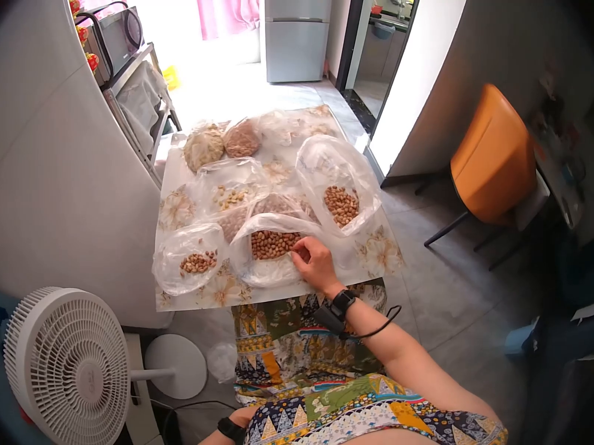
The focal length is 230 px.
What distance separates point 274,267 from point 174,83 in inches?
88.48

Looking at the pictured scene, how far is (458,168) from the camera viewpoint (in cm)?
84.5

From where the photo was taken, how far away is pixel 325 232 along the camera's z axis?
51.5 centimetres

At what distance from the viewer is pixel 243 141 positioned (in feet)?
2.064

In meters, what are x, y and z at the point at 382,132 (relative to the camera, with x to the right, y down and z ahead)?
(0.485, -0.502, 1.148)

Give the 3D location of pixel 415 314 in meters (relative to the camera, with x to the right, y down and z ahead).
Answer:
(0.609, 0.466, 0.981)

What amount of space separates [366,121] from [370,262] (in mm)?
1473

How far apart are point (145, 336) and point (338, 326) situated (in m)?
0.880

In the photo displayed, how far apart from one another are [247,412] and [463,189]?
3.665 feet

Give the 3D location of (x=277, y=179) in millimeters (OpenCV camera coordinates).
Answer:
(-52, -116, 610)

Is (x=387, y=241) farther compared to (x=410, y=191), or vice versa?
(x=410, y=191)

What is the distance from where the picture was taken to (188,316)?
2.964ft

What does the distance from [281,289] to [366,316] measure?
19.2 cm

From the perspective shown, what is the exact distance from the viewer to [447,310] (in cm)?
99.8

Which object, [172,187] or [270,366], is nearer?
[270,366]

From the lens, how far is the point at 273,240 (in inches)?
20.29

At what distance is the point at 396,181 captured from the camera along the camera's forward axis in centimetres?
125.1

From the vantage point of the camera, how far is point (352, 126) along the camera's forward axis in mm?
1595

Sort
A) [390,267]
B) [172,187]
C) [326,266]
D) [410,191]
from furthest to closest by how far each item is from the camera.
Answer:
[410,191] → [172,187] → [390,267] → [326,266]

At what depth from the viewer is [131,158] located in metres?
0.501

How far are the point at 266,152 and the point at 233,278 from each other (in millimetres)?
381

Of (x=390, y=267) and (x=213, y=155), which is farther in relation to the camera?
(x=213, y=155)

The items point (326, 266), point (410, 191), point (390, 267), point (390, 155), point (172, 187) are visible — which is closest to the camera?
point (326, 266)
